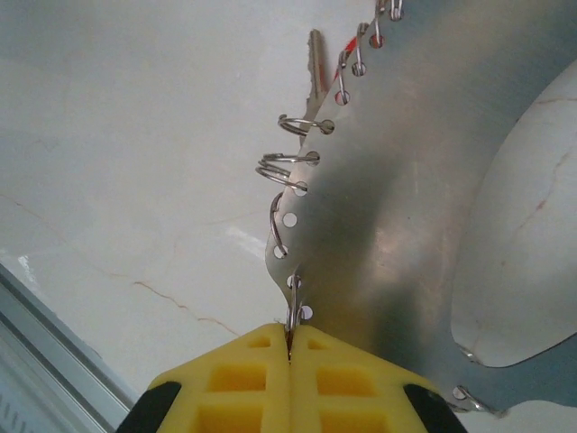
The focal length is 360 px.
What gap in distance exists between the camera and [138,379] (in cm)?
21.3

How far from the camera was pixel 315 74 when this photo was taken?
0.15m

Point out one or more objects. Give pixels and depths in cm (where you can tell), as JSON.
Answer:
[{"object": "keyring", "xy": [327, 127]}, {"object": "keys", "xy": [315, 64], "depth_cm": 14.8}]

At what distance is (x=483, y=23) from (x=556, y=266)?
0.279ft

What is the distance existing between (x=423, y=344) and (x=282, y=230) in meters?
0.07

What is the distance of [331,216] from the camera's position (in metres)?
0.13

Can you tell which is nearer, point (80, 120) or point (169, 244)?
point (169, 244)

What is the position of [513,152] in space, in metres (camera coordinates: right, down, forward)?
(0.078, -0.022, 0.121)

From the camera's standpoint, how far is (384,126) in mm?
123

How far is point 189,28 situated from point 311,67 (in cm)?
7.0

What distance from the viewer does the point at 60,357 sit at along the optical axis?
0.24 m

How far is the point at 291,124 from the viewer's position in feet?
0.50

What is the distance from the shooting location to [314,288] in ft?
0.42

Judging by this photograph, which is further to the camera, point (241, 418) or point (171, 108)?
point (171, 108)

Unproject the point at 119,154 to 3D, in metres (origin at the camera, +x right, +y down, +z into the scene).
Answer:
(-0.096, -0.035, 0.202)

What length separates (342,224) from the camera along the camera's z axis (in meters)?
0.13

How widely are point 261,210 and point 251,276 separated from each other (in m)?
0.03

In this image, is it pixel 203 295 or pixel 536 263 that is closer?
pixel 536 263
